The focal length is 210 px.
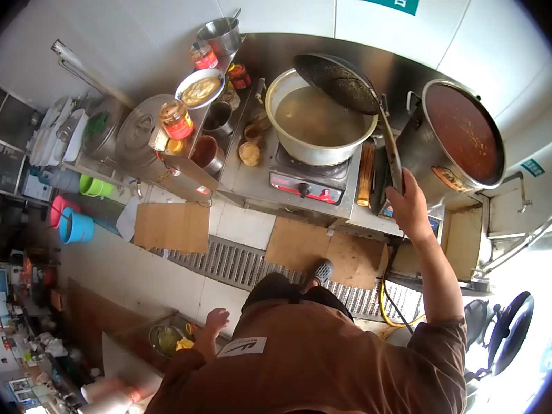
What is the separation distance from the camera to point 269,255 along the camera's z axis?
1.378 meters

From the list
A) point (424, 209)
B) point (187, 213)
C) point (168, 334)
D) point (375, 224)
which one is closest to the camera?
point (424, 209)

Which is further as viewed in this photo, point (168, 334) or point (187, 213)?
point (187, 213)

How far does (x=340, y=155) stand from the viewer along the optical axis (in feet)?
2.011

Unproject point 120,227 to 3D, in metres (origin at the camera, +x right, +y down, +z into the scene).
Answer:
(-1.408, 0.179, 1.562)

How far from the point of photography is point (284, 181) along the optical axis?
2.556 ft

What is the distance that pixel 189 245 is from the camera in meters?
1.455

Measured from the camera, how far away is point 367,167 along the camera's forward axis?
878 mm

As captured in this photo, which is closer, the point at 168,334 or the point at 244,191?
the point at 244,191

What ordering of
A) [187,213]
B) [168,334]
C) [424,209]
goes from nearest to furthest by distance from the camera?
[424,209] → [168,334] → [187,213]

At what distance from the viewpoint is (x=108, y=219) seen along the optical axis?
1599mm

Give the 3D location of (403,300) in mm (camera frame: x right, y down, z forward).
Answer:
(873, 619, 1154)

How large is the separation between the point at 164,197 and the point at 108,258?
95.3cm

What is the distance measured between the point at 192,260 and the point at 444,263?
1508 millimetres

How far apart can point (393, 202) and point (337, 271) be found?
1039mm

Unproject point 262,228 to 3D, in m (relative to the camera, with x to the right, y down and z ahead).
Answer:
(-0.091, 0.143, 1.413)

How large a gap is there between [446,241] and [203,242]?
1808 mm

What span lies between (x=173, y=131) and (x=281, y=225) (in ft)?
3.336

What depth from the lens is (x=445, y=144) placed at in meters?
0.408

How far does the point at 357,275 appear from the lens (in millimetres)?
1253

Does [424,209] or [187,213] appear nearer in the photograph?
[424,209]

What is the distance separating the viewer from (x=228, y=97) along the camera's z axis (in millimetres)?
770

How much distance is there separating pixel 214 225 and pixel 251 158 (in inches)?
30.86
